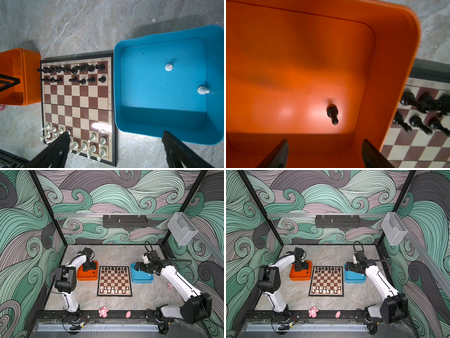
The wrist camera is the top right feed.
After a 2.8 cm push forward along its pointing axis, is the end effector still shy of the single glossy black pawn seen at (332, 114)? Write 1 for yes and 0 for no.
1
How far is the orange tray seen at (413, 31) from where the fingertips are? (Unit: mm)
108 mm
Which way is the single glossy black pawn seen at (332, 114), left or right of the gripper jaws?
right
